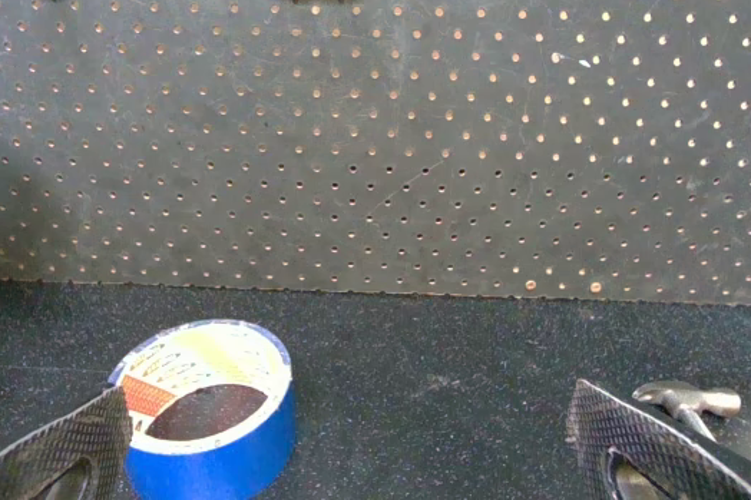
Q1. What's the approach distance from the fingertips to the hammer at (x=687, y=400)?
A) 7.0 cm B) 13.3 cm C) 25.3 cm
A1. B)

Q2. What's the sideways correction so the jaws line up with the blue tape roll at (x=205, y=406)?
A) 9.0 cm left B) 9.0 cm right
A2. A)

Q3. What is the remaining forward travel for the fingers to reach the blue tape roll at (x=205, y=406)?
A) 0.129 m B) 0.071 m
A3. A)

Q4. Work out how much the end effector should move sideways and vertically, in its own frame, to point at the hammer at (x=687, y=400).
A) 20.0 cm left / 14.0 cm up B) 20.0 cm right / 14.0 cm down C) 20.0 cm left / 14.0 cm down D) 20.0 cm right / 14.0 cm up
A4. B)

